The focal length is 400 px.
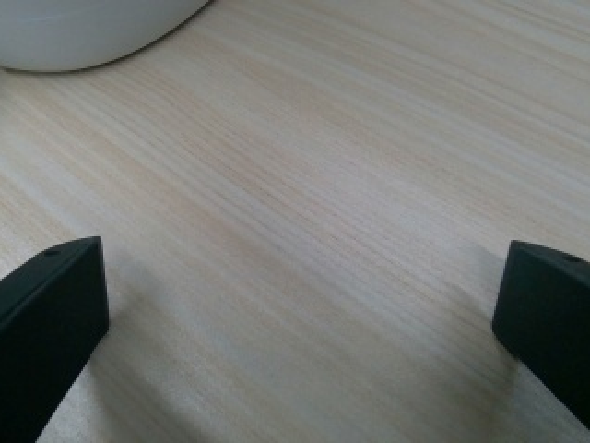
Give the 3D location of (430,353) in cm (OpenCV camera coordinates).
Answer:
(3.2, 3.1, 9.8)

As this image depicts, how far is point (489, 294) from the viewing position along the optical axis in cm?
10.6

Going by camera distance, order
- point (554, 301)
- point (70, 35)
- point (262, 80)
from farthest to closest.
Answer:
point (262, 80) > point (70, 35) > point (554, 301)

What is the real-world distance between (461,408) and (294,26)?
12.9 centimetres

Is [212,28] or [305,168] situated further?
[212,28]

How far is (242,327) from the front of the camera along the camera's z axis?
0.096 m

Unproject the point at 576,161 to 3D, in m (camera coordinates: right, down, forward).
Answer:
(0.084, -0.018, 0.127)

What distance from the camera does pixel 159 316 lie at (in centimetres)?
9.6

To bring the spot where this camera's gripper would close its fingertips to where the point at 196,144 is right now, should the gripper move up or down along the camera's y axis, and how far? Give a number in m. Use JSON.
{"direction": "up", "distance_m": 0.030}

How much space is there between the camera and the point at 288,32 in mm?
143

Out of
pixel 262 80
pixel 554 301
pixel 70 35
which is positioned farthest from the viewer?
pixel 262 80

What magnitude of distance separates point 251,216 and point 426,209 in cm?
4.9

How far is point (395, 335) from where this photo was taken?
9.9 centimetres

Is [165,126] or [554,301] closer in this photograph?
[554,301]

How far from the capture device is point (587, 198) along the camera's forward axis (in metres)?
0.121

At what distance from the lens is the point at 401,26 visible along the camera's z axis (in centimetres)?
14.9

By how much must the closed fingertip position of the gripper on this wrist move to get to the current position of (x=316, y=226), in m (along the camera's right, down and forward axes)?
(0.007, -0.005, -0.003)

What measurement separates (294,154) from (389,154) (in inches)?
1.13

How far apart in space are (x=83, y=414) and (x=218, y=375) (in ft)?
0.101

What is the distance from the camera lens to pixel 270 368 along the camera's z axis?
9.3cm

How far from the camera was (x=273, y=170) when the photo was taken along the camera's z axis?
11.7 cm

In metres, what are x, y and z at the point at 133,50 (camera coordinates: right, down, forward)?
(-0.054, -0.057, 0.129)

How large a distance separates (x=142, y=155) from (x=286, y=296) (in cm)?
5.9

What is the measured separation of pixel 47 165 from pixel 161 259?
0.047 m

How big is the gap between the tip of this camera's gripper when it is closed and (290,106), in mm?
46

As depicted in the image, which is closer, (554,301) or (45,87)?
(554,301)

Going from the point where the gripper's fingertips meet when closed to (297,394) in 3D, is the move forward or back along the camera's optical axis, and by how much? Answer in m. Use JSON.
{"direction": "back", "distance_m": 0.022}
